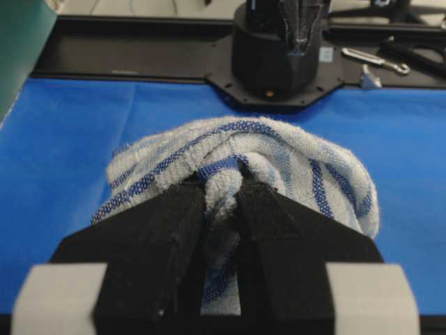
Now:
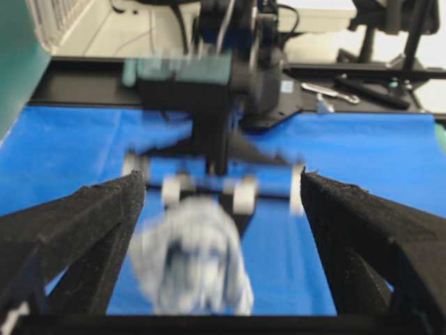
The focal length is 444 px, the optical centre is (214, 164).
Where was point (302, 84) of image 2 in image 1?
[342, 50]
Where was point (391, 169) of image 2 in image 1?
out of view
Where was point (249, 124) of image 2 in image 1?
[282, 102]
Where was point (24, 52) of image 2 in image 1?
[26, 14]
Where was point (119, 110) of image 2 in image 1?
[133, 83]
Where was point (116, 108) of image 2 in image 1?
[130, 81]
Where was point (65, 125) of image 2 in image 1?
[72, 102]
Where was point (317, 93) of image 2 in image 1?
[362, 64]
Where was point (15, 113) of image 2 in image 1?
[17, 87]
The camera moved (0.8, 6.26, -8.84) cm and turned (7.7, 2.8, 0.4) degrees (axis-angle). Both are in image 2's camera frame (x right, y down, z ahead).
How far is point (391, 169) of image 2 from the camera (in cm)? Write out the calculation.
Same point in image 1: out of view, so can't triangulate
Depth ≈ 64.2 cm
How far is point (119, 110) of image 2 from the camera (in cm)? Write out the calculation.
Same point in image 1: (133, 83)
Lens distortion: small
Corrected for the turn = (133, 83) rotated by (-7.7, -2.8, -0.4) degrees = (111, 144)
Parallax in y = 144 − 110 = 34 px
Pixels from centre = 144 − 164 = -20 px
Depth = (focal length × move down − pixels from centre × move ahead) / parallax = (444 × 6.26 − (-20) × (-8.84)) / 34 = (2779.44 − 176.8) / 34 = 2602.64 / 34 = 76.5 cm
